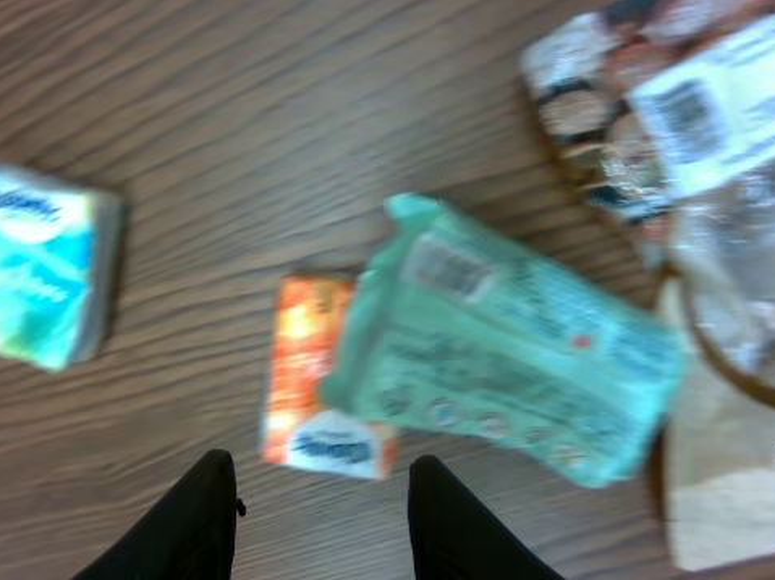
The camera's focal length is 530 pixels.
[request] Let me know whether the barcode at (452, 272) exceeds 3 cm in width.
[reply] No.
[request] farther from camera: the orange packet or the barcode at (452, 272)?
[reply] The orange packet.
[request] Figure out the length of the barcode at (452, 272).
[reply] Approximately 2.7 cm.
